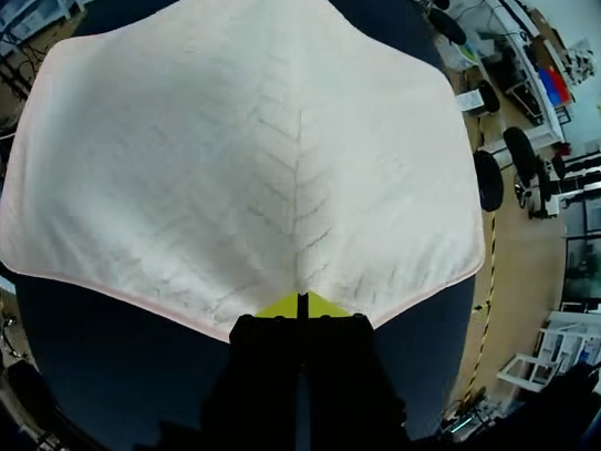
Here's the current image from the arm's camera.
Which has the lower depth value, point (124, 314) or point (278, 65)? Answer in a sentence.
Looking at point (124, 314) and point (278, 65), what sits nearer the lens is point (124, 314).

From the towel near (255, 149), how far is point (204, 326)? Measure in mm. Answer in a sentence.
Point (204, 326) lies at a distance from the towel near (255, 149) of about 170 mm.

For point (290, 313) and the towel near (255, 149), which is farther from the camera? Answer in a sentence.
When point (290, 313) and the towel near (255, 149) are compared by camera distance, the farther is the towel near (255, 149).

